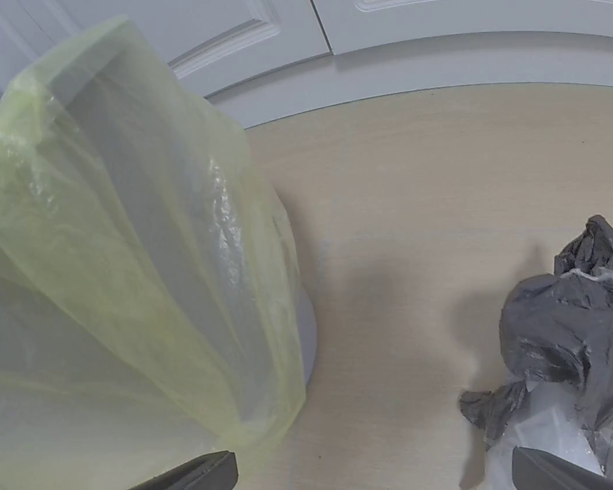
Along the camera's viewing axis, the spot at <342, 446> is 19.8 centimetres out.
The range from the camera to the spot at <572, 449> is 8.6 centimetres.
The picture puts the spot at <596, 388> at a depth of 7.7 centimetres.
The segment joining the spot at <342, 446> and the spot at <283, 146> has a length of 39.8 centimetres.
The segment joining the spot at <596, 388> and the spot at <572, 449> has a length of 4.2 centimetres.
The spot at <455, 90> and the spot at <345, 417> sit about 43.2 centimetres from each other.
